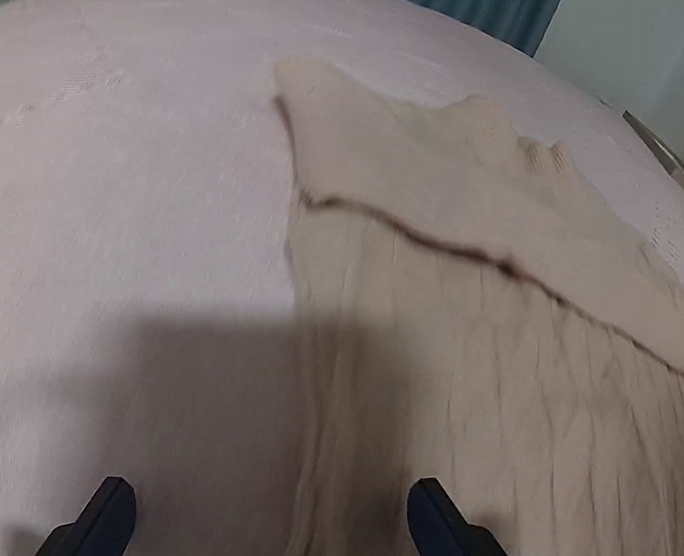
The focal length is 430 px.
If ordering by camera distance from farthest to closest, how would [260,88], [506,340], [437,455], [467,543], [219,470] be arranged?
[260,88] > [506,340] > [437,455] > [219,470] > [467,543]

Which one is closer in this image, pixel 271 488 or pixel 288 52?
pixel 271 488

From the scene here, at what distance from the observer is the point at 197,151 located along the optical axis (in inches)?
8.35

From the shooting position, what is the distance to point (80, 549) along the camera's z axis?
59 mm

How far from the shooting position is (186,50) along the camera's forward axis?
0.324 m

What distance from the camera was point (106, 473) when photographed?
0.098 metres

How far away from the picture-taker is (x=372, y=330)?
158mm

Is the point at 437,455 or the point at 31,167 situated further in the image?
the point at 31,167

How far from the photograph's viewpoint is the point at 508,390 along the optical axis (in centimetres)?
15.9

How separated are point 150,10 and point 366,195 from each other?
1.468ft

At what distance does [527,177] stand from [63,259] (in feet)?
0.962

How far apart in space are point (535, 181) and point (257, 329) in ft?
0.806

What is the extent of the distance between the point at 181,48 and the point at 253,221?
25.1 centimetres

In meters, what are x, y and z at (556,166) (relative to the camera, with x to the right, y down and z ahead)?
(0.179, -0.100, 0.322)

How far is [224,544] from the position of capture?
0.309 feet

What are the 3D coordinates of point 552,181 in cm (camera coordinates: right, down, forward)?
(16.4, -8.2, 30.5)

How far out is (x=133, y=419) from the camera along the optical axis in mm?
111

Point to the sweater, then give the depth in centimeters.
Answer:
(488, 388), 15.7 centimeters
